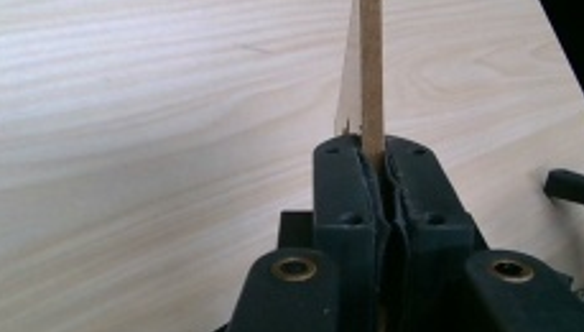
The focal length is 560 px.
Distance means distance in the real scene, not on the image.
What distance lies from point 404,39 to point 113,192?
0.240m

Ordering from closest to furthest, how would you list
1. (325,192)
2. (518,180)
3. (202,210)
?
1. (325,192)
2. (202,210)
3. (518,180)

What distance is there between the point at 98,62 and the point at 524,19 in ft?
1.289

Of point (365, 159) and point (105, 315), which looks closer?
point (365, 159)

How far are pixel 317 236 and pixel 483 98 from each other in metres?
0.380

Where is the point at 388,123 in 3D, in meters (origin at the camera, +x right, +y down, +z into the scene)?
(0.064, -0.028, 0.363)

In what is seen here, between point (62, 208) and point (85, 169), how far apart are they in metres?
0.020

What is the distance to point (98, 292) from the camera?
0.783 ft

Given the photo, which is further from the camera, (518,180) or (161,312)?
(518,180)

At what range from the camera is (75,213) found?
0.244m

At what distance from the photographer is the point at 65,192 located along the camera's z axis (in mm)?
244

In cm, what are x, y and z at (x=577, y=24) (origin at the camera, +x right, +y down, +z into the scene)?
(32.6, -16.2, 60.9)

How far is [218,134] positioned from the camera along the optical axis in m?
0.293

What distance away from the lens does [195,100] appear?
29.2 centimetres

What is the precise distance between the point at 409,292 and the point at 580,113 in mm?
493

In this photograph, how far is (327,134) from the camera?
0.333 metres

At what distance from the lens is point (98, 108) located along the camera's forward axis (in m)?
0.264

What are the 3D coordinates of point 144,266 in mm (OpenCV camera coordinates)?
(-66, 45, 252)

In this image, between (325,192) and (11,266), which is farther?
(11,266)

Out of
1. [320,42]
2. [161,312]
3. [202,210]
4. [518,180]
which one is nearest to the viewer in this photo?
[161,312]

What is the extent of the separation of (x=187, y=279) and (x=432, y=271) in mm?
196

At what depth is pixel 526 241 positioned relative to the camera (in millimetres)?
401

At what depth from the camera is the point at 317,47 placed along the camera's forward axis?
13.77 inches
